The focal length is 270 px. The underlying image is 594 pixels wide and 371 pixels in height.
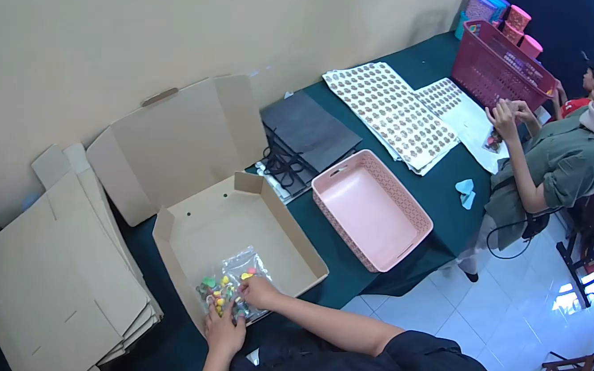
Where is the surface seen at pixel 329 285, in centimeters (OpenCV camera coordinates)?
(8.5, 26.3, 67.9)

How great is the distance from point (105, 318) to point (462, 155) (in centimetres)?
119.9

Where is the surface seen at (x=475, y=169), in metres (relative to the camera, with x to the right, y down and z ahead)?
(0.694, -0.047, 0.895)

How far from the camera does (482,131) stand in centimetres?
102.6

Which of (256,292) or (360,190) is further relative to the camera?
(360,190)

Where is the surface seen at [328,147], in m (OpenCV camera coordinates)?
(0.096, -0.116, 0.831)

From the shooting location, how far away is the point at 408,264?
0.73 metres

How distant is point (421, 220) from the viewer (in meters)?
0.75

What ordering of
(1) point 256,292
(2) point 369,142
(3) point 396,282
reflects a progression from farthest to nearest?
(2) point 369,142 → (3) point 396,282 → (1) point 256,292

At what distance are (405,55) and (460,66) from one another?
12.19 inches

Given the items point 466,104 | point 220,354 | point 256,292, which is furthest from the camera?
point 466,104

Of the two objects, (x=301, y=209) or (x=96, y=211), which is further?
(x=301, y=209)

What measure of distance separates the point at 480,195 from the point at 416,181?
0.29 meters

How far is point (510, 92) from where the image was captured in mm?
951

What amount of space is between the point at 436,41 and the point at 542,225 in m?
1.29

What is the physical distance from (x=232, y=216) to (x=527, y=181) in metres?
0.89

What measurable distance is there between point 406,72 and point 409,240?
2.753 feet

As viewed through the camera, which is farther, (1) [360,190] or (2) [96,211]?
(1) [360,190]

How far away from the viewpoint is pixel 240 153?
0.79 m

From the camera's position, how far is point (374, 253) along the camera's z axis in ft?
2.42

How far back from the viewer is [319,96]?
97.3 cm

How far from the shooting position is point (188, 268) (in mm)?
701

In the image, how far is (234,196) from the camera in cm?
77.5
